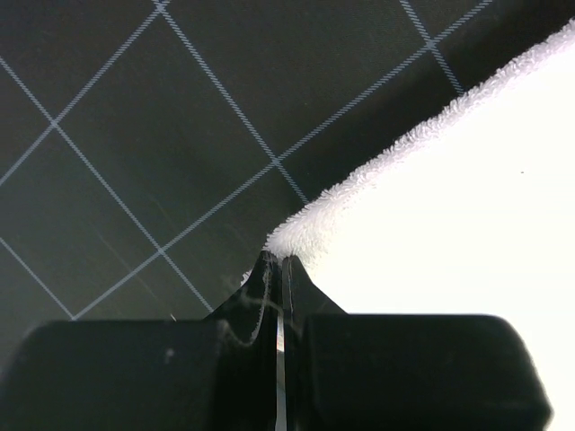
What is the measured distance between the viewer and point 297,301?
0.091 m

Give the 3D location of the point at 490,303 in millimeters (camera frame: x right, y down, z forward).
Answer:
(122, 51, 210)

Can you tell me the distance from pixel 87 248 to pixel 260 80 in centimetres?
17.3

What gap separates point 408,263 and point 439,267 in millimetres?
18

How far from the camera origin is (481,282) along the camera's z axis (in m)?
0.205

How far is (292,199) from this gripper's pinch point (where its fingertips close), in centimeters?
7.7

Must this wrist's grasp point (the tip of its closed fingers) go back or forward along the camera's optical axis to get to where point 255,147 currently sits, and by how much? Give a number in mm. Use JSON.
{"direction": "forward", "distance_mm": 65}

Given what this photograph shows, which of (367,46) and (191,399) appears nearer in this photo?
(191,399)

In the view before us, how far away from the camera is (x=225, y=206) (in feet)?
0.748

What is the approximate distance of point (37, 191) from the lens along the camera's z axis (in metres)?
0.247

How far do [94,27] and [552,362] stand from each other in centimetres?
35.0

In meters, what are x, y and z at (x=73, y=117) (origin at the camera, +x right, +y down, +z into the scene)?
(-0.140, -0.065, 0.226)

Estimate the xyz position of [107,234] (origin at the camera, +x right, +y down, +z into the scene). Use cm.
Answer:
(-12.8, 1.2, 24.9)

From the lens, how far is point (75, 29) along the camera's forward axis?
0.210 metres

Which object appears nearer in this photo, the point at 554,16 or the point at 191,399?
the point at 191,399

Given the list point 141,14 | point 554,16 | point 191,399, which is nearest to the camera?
point 191,399

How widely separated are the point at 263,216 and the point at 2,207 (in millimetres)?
197

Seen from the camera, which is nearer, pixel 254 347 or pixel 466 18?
pixel 254 347

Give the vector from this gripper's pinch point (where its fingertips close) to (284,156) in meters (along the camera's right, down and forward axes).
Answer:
(0.001, -0.055, 0.063)

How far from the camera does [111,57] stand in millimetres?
211

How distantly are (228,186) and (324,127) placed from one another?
0.070 meters

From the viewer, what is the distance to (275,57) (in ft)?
0.646

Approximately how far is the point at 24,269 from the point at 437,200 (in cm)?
30.0

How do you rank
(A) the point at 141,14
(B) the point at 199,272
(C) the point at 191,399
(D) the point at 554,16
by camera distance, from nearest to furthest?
(C) the point at 191,399, (D) the point at 554,16, (A) the point at 141,14, (B) the point at 199,272

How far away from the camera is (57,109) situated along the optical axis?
22.6 centimetres

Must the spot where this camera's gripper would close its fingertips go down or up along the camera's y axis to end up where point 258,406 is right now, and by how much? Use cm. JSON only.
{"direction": "down", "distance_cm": 1.6}

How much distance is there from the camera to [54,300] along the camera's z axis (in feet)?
0.901
